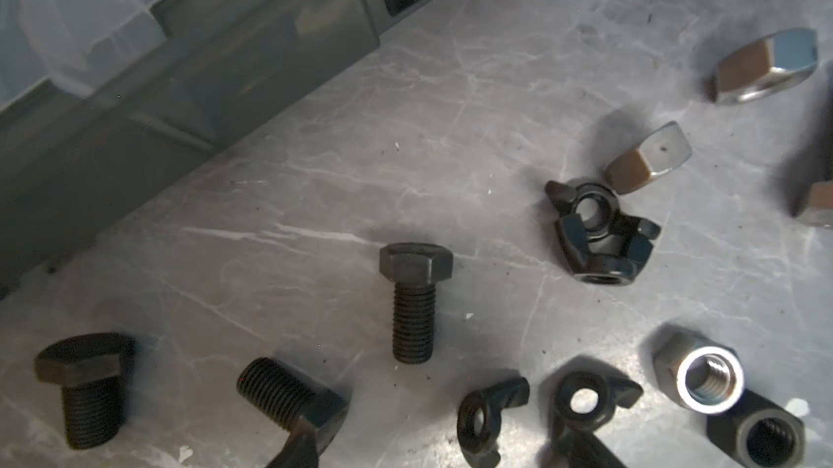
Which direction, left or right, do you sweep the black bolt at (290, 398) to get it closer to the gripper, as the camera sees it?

Right.

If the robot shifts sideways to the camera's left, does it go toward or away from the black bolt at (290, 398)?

Toward.

